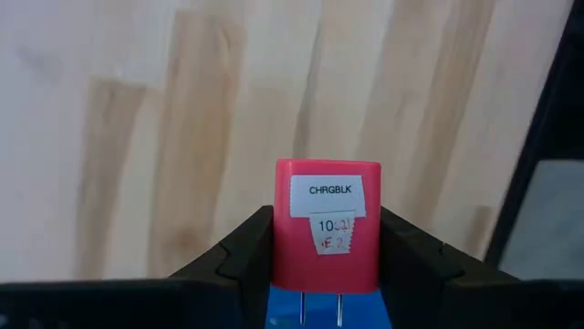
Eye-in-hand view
Query: Jaw opening for the pink charger block? [centimetres] Tell me briefly.
Result: The pink charger block: about 3.2 cm.
